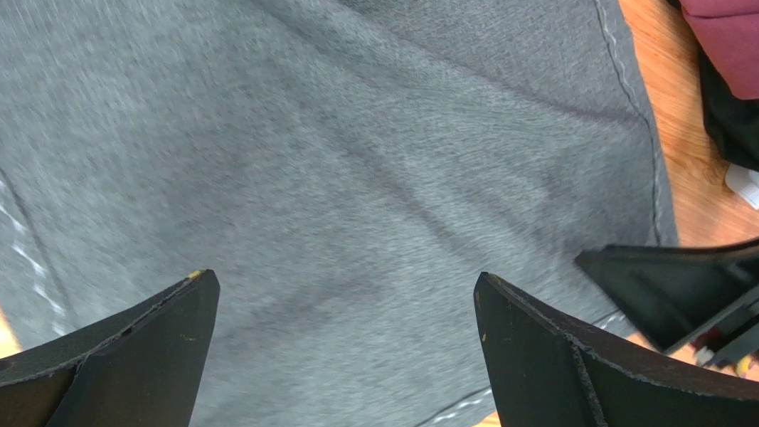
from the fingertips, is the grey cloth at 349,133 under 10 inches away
Yes.
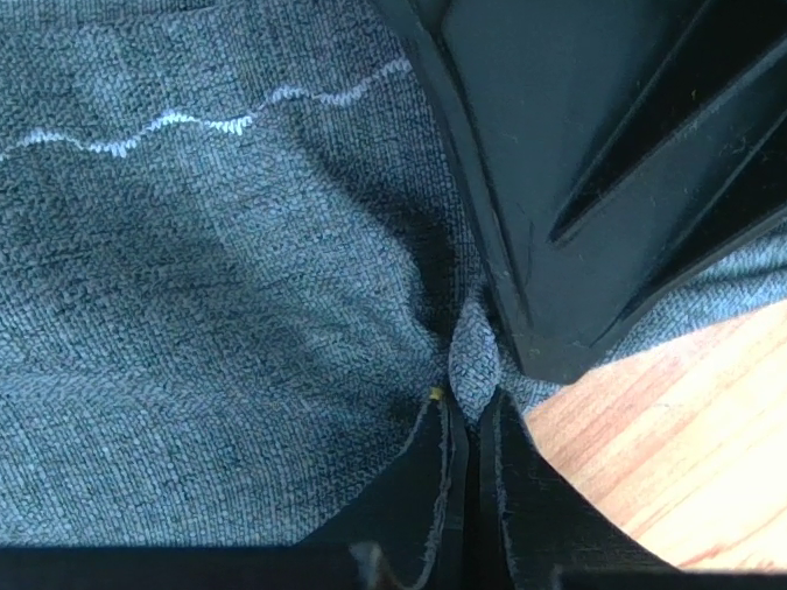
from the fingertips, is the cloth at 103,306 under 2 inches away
No.
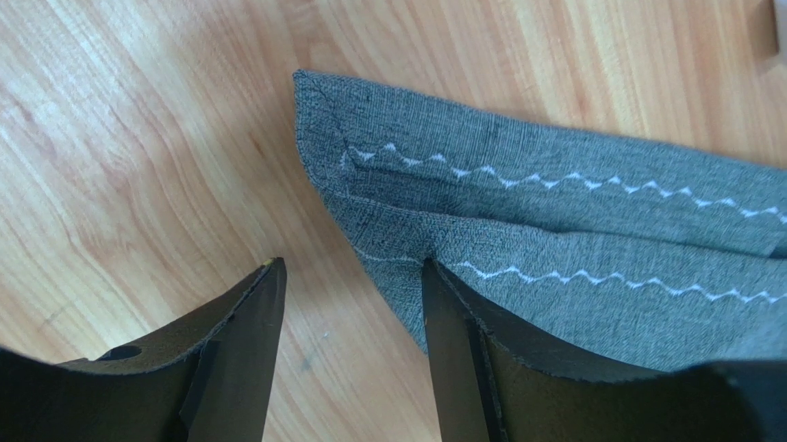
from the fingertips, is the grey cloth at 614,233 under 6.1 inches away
Yes.
